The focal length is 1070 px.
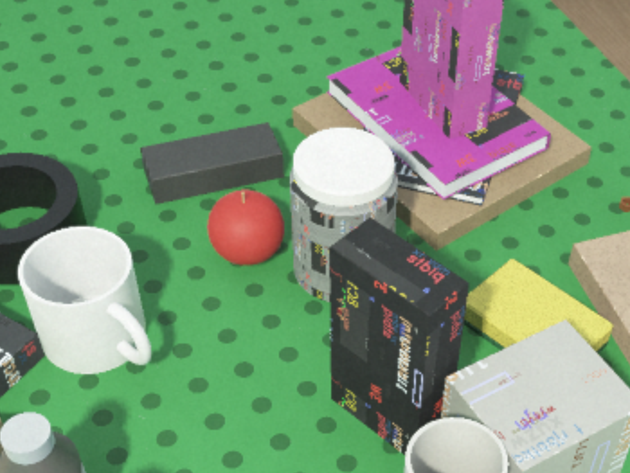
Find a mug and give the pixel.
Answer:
(83, 277)

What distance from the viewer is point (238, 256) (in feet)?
2.919

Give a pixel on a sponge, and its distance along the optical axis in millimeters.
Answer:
[528, 310], 846 millimeters

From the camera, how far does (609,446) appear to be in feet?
2.322

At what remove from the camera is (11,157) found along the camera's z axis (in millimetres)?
947

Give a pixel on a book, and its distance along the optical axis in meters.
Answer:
[423,137], 0.960 meters

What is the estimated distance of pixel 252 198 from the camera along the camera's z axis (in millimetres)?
894

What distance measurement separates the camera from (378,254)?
27.33 inches

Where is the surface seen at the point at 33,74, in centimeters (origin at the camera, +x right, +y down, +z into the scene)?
(-27.6, -15.7, 110.7)

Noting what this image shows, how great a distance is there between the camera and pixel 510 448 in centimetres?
67.0

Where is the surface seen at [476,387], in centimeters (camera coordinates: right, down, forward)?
(10.8, 10.1, 70.6)

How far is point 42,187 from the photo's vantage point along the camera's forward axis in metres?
0.952

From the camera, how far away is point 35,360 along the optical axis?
0.845 metres
